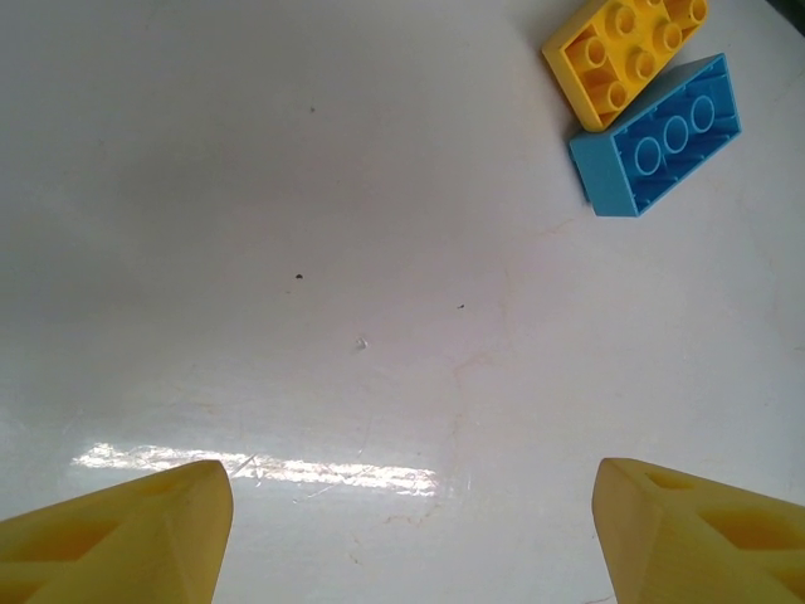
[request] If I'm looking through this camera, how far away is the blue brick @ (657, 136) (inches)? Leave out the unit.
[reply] 6.8
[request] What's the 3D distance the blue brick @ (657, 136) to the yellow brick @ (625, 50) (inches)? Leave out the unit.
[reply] 1.2
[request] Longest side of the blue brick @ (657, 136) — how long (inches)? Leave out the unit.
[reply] 2.6
